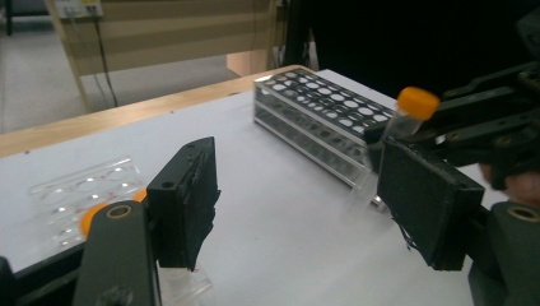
### The orange cap at pixel (x=419, y=102) width?
2 cm

